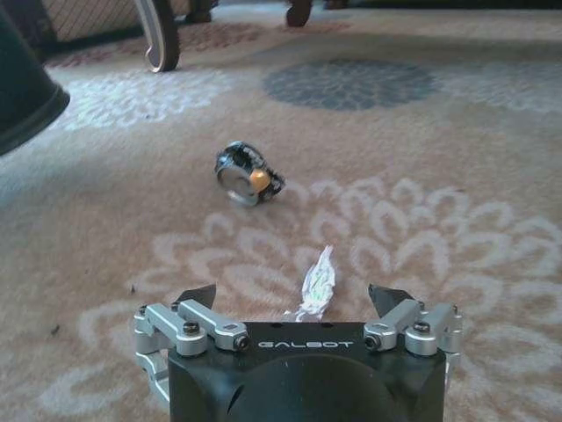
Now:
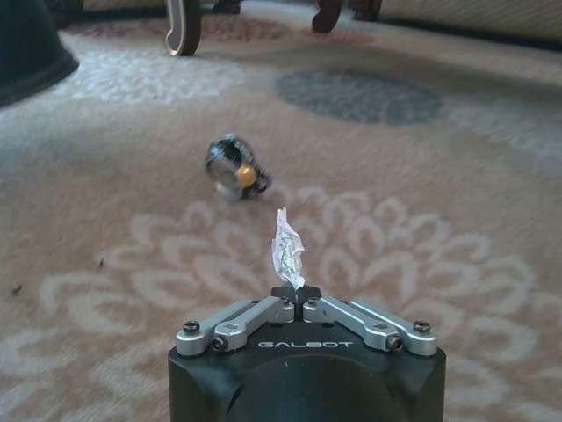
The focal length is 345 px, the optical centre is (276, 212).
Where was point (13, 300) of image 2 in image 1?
[54, 340]
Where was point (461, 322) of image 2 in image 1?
[502, 291]
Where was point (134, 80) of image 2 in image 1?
[123, 103]
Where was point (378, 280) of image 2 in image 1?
[410, 263]
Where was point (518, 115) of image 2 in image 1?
[509, 77]
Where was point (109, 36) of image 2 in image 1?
[88, 63]
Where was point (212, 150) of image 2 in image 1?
[221, 159]
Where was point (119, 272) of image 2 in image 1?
[152, 296]
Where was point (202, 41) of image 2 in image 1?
[182, 54]
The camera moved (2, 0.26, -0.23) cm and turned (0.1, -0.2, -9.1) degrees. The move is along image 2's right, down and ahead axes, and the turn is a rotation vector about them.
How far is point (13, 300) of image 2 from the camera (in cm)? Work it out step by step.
In image 1: (54, 340)
Lens distortion: small
Corrected for the turn = (54, 340) rotated by (-0.1, 0.2, 9.1) degrees = (38, 304)
Shift in x = 38 - 13 = 25 px
Pixels from centre = 38 - 276 = -238 px
Depth = (focal length × move right - pixels from centre × move ahead) / shift = (345 × 2 - (-238) × (-0.23)) / 25 = (690 - 54.74) / 25 = 635.26 / 25 = 25.4 cm
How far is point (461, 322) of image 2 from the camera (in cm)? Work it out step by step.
In image 1: (502, 291)
Lens distortion: small
Corrected for the turn = (502, 291) rotated by (-0.1, 0.2, 9.1) degrees = (488, 327)
Shift in x = 488 - 461 = 27 px
Pixels from centre = 488 - 276 = 212 px
Depth = (focal length × move right - pixels from centre × move ahead) / shift = (345 × 2 - 212 × (-0.23)) / 27 = (690 - (-48.76)) / 27 = 738.76 / 27 = 27.4 cm
